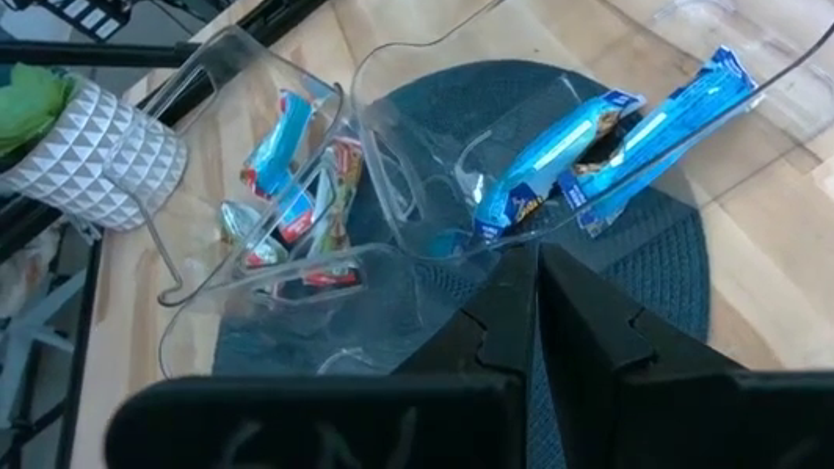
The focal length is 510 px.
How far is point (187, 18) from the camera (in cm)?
159.4
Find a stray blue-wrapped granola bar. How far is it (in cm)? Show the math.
Position in the image: (698, 107)
Opposite edges: (575, 208), (745, 72)
Size in the image = sqrt((745 - 575)**2 + (208 - 72)**2) = 218 px
True size ~ 12.9 cm
Distance = focal length * true size / size in the image = 510 * 12.9 / 218 = 30.2 cm
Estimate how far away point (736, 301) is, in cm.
25.9
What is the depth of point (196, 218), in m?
0.518
